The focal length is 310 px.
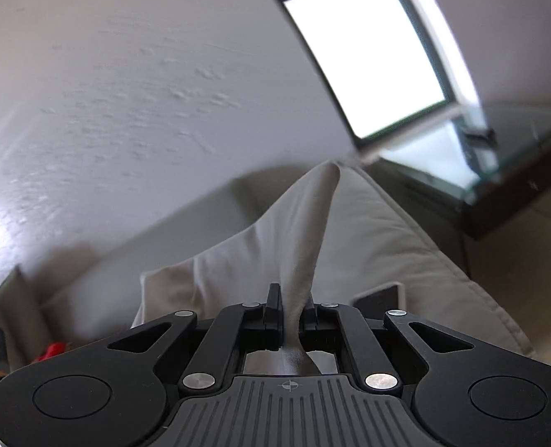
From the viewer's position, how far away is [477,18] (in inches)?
27.61

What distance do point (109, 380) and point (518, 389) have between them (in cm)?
8.9

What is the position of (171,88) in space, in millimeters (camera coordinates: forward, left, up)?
(797, 306, 389)

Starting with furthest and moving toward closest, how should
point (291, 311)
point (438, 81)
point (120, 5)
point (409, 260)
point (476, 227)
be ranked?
point (438, 81)
point (120, 5)
point (476, 227)
point (409, 260)
point (291, 311)

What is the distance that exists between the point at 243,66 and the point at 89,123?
51.8 cm

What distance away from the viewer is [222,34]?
755mm

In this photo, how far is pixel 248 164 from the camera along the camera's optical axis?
0.88 m

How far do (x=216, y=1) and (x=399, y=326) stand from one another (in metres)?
0.96

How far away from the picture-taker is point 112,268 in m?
0.91

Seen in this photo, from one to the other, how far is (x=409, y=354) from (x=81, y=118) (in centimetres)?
105.5

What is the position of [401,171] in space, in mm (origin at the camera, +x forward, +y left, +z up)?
(809, -353, 148)

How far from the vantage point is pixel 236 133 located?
2.784 ft

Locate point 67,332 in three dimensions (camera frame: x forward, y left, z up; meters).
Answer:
(0.915, 0.792, -0.409)

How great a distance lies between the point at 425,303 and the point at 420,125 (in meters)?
0.77

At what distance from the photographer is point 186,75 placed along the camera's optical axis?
0.79 meters

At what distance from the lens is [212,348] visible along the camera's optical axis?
0.237 ft

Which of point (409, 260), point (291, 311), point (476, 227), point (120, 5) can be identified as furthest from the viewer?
point (120, 5)

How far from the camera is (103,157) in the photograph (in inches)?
33.44

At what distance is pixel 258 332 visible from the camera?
9.3 centimetres

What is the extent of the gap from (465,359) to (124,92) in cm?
98.8

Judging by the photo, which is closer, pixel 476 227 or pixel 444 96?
pixel 476 227

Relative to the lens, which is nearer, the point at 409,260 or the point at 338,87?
the point at 409,260
